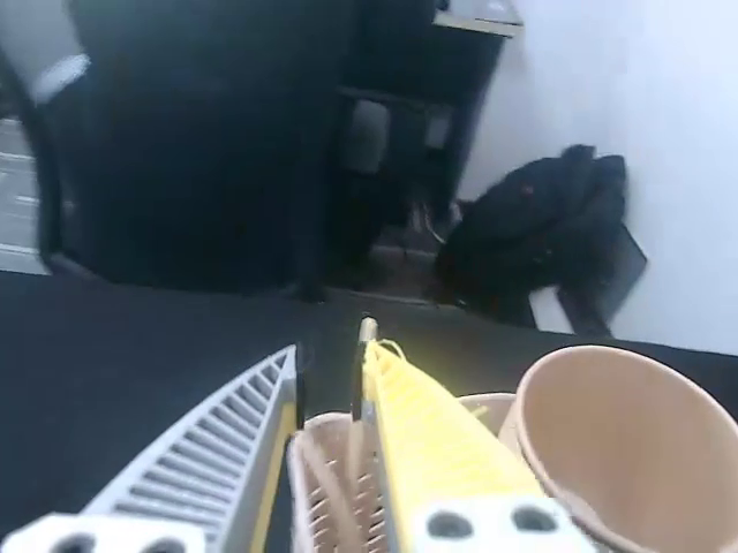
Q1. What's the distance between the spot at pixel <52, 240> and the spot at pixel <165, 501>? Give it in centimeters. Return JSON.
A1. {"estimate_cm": 78.0}

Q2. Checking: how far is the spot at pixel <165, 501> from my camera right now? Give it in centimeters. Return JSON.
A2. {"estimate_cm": 8.0}

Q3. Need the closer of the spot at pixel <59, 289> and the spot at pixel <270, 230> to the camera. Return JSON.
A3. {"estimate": "spot at pixel <59, 289>"}

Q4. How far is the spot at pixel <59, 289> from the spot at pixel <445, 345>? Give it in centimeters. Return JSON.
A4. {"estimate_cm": 33.0}

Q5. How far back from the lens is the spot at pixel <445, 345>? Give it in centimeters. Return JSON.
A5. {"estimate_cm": 46.8}

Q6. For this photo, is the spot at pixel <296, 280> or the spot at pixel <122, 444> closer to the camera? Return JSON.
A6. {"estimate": "spot at pixel <122, 444>"}

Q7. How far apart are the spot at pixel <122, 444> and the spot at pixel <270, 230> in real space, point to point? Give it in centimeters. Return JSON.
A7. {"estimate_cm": 40.7}

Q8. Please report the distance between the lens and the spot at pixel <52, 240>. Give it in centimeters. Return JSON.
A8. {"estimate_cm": 74.6}

